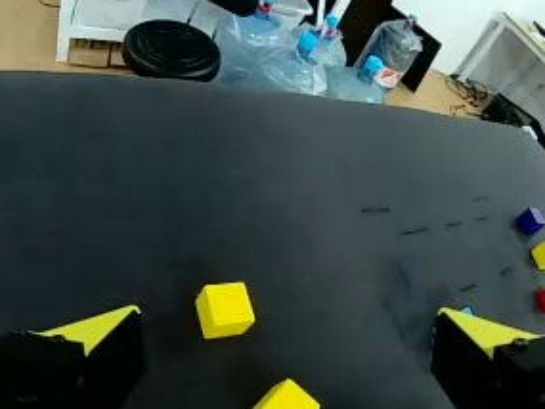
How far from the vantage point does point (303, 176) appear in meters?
0.414

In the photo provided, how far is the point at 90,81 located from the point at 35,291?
23.6 cm

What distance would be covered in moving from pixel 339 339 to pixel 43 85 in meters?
0.368

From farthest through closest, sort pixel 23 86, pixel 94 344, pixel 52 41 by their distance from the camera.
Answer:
pixel 52 41 → pixel 23 86 → pixel 94 344

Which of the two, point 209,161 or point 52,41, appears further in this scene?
point 52,41

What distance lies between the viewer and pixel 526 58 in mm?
2786

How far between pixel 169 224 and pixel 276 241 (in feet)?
0.308

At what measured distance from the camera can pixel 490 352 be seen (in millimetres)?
75

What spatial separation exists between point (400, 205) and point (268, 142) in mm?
168

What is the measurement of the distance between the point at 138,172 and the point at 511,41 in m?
3.309

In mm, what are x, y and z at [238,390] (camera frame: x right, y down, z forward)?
(-25, 130, 259)

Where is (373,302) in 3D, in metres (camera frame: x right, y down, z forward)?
(0.091, 0.090, 0.350)

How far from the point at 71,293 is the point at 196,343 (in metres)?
0.094

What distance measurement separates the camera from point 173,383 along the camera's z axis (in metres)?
0.246

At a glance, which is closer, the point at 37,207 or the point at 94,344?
the point at 94,344

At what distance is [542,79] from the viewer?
2779 mm

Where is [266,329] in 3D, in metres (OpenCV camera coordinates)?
(-0.005, 0.096, 0.297)

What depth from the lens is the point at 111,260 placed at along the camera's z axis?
28.0 centimetres

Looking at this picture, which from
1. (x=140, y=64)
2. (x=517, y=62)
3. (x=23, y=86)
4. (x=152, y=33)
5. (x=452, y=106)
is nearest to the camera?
(x=23, y=86)

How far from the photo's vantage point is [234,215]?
0.352m

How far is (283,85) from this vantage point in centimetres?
124.5

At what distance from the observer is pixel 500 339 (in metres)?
0.080

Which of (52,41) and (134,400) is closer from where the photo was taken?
(134,400)
